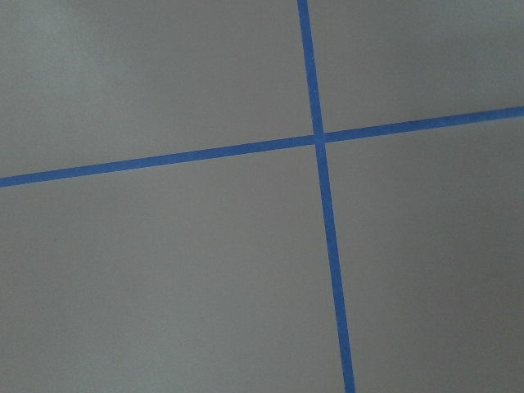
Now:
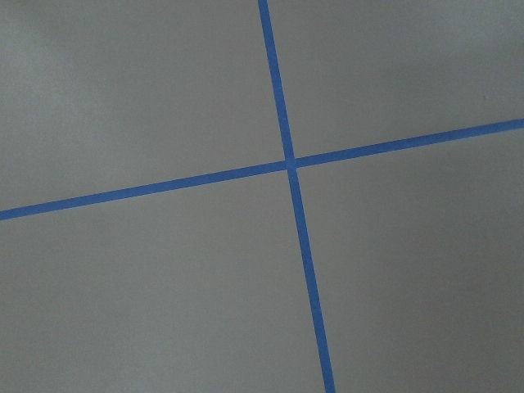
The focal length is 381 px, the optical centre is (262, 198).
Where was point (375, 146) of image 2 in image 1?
[409, 124]
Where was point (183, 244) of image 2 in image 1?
[204, 217]
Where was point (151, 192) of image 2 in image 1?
[174, 162]
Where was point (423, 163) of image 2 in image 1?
[459, 144]
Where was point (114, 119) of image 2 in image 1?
[138, 85]
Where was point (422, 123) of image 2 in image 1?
[460, 102]
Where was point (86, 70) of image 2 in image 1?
[111, 34]
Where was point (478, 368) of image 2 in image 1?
[504, 360]
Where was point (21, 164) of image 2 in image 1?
[42, 127]
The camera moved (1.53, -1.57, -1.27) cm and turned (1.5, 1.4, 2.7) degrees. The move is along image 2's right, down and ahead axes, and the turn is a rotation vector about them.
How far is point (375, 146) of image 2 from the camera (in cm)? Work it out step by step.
In image 1: (409, 124)
Lens distortion: small
Without the rotation = (409, 124) rotated by (-1.5, -1.4, -2.7) degrees = (394, 128)
Disparity in x = 394 - 375 = 19 px
Pixels from centre = 394 - 262 = 132 px
Depth = (focal length * move right - pixels from centre * move ahead) / disparity = (381 * 1.53 - 132 * (-1.27)) / 19 = (582.93 - (-167.64)) / 19 = 750.57 / 19 = 39.5 cm
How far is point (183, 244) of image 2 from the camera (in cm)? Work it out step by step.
In image 1: (204, 217)
Lens distortion: small
Without the rotation = (204, 217) rotated by (-1.5, -1.4, -2.7) degrees = (196, 230)
Disparity in y = 230 - 244 = -14 px
Pixels from centre = 230 - 198 = 32 px
Depth = (focal length * move down - pixels from centre * move ahead) / disparity = (381 * (-1.57) - 32 * (-1.27)) / (-14) = (-598.17 - (-40.64)) / (-14) = -557.53 / (-14) = 39.8 cm
